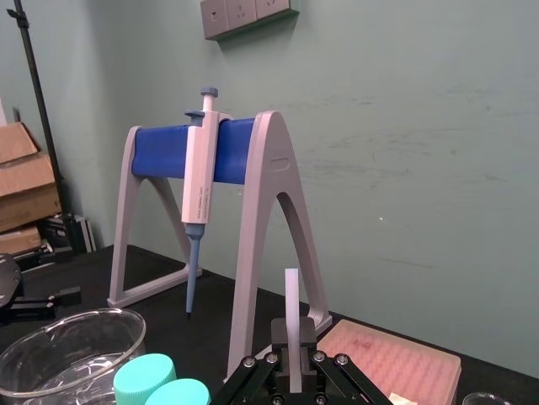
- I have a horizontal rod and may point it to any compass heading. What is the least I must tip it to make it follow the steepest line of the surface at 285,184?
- 90 degrees
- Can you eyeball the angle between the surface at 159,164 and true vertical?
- 14 degrees
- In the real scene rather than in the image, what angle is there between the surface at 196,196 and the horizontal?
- 83 degrees
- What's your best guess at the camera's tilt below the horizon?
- 12 degrees
